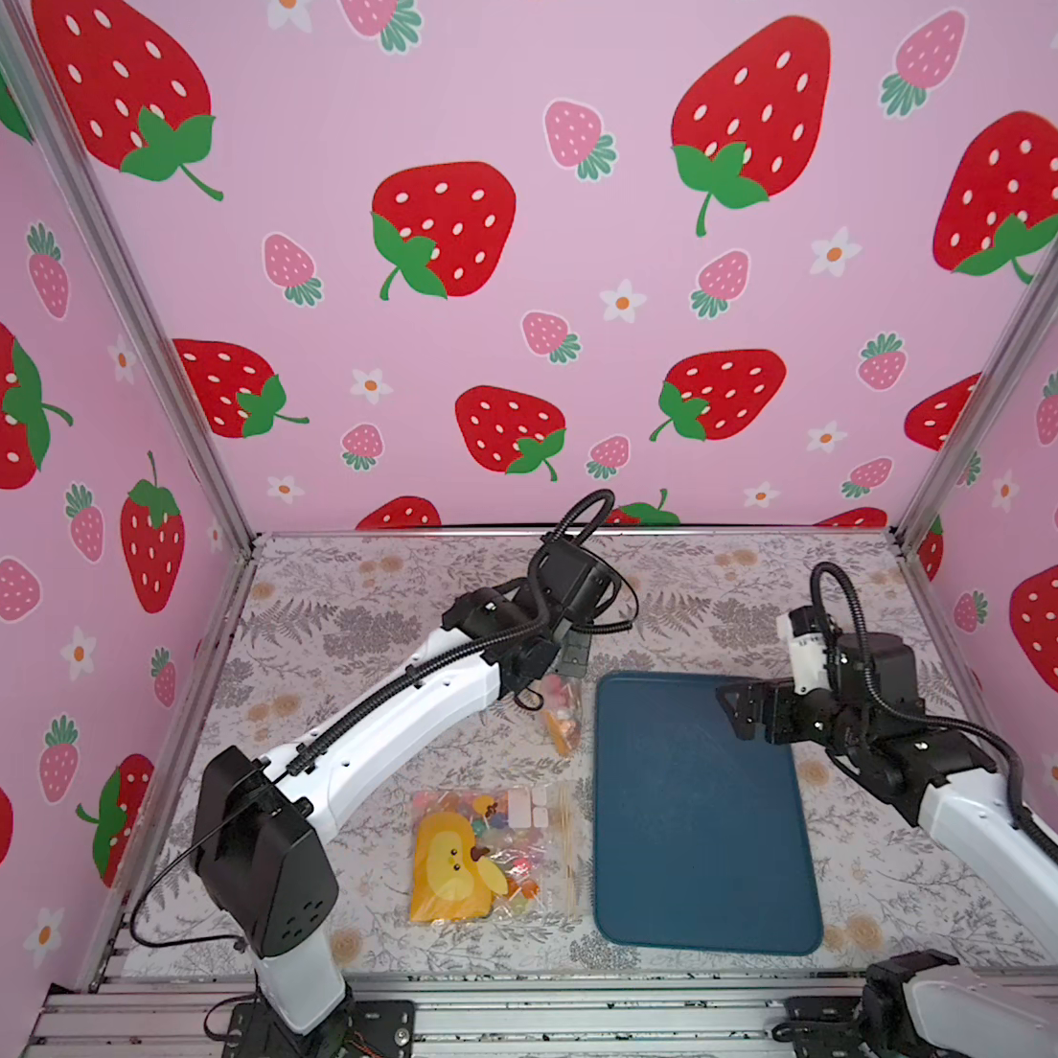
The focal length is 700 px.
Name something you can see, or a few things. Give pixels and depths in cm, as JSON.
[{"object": "aluminium base rail frame", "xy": [730, 1039], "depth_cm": 76.9}]
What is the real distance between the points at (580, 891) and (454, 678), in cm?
45.7
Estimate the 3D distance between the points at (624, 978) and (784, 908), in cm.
20.9
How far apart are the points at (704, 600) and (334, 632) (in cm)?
60.3
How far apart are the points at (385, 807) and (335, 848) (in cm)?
7.9
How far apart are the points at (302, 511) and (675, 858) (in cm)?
83.7
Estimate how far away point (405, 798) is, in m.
0.934
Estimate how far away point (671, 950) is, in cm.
81.5
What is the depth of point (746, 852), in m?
0.880
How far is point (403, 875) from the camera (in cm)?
87.1
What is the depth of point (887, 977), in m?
0.669
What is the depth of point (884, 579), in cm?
118.7
